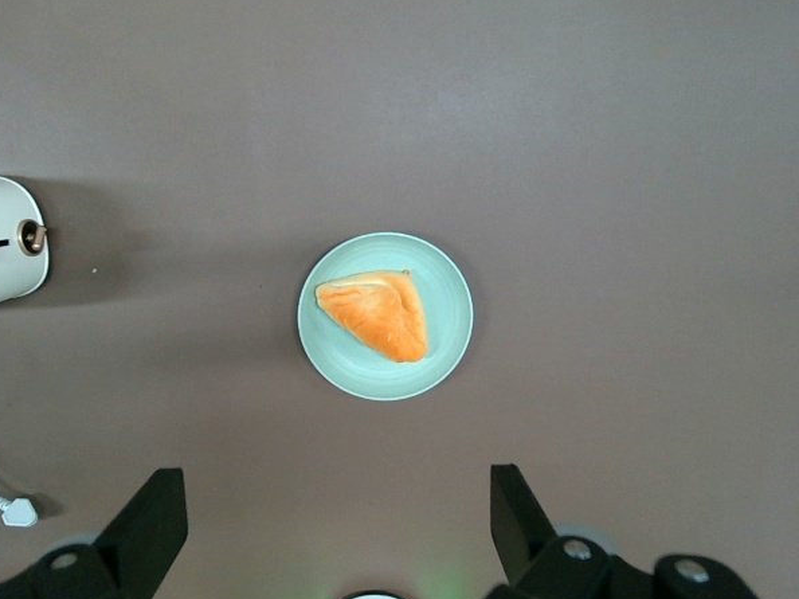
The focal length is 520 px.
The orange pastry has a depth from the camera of 57 cm.
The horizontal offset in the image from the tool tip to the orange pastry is 1 cm right.
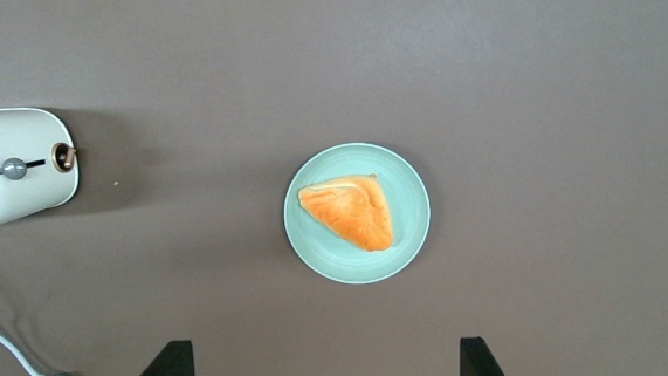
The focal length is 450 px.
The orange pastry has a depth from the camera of 59 cm.
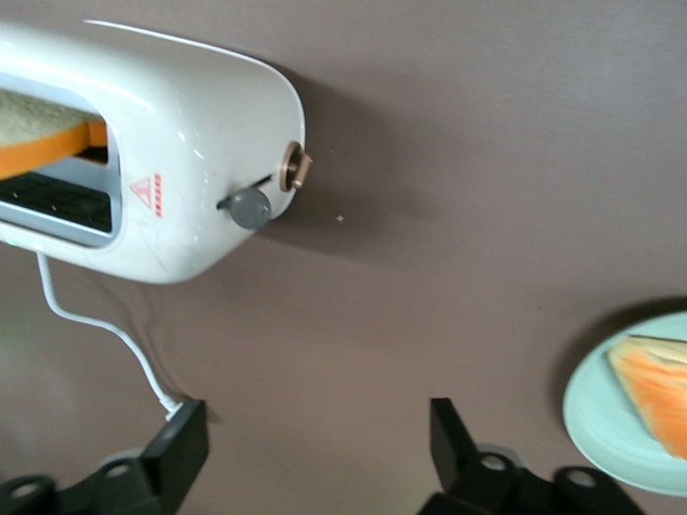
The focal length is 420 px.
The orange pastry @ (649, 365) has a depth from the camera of 33 cm.
